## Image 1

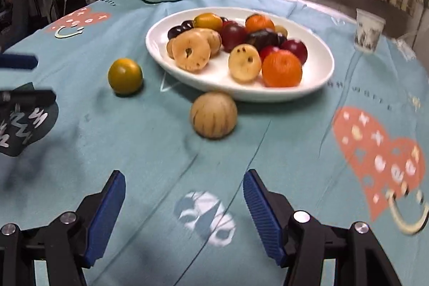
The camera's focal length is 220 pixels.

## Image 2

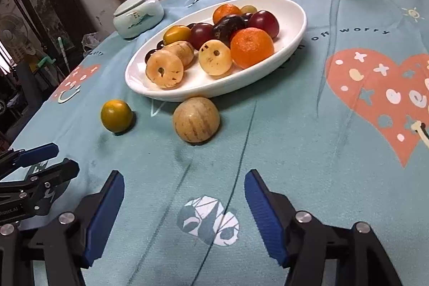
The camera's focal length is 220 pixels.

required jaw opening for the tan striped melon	4.0 centimetres
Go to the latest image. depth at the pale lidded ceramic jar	48.5 centimetres
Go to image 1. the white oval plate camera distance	19.0 centimetres
